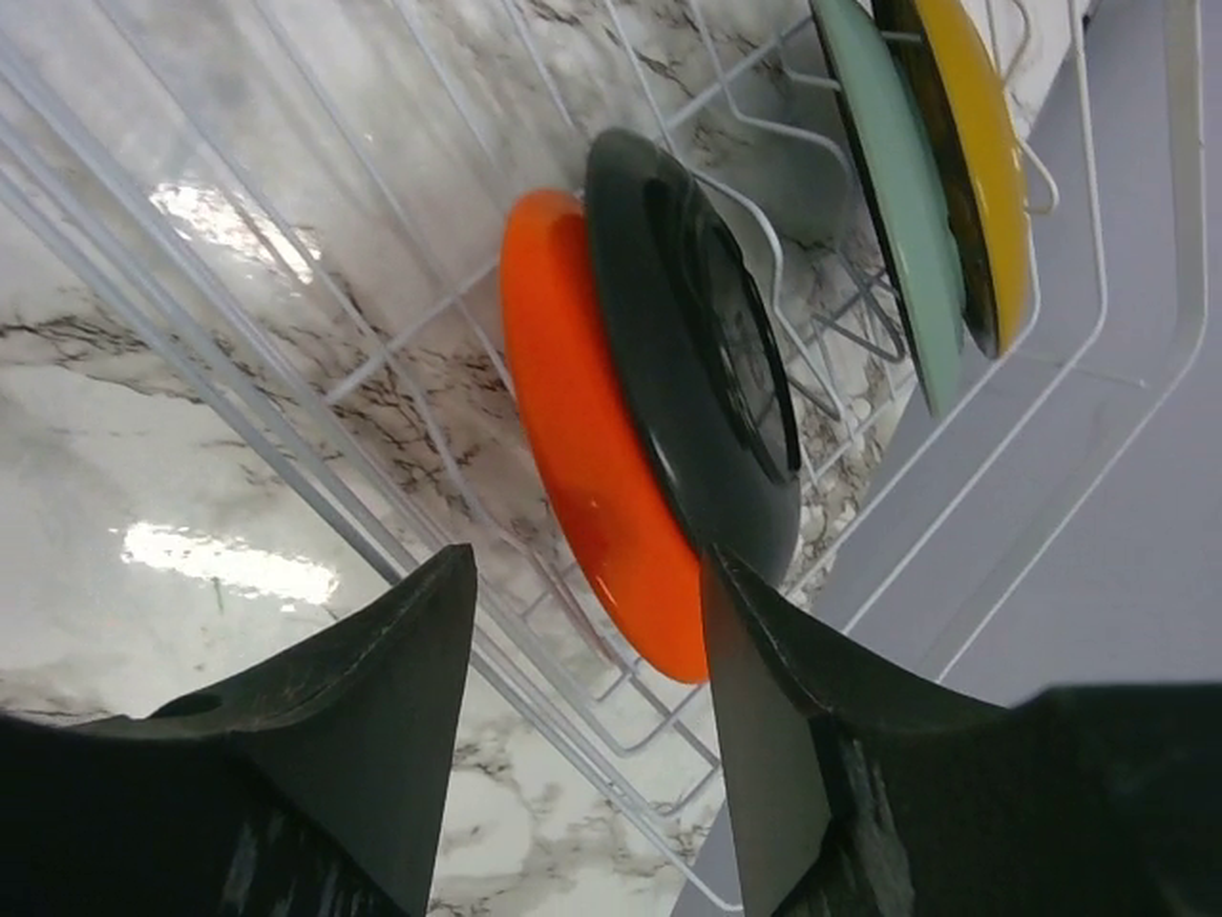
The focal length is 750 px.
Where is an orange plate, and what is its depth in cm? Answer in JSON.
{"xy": [638, 562], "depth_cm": 17.3}
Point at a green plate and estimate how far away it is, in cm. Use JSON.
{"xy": [892, 151], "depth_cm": 19.9}
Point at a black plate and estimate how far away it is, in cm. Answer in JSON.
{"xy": [684, 316], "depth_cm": 18.8}
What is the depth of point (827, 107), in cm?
31.9
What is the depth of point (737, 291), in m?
0.239
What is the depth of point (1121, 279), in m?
0.394
